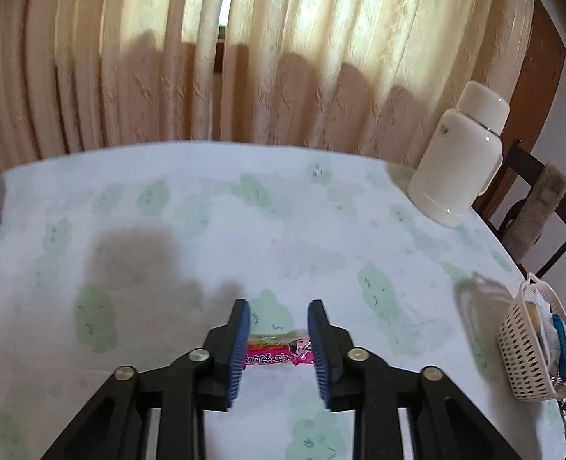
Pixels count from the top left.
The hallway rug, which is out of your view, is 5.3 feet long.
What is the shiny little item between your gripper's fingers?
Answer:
It looks like a small packet in a pink wrapper.
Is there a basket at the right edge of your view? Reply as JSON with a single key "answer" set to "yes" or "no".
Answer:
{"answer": "yes"}
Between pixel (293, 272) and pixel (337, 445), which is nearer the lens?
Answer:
Pixel (337, 445)
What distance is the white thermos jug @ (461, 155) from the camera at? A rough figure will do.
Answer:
About 305 millimetres
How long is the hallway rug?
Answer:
5.3 feet
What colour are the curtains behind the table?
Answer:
Cream or beige
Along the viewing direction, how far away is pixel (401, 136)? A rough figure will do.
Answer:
About 953 millimetres
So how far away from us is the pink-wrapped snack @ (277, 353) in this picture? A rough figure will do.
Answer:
About 163 millimetres
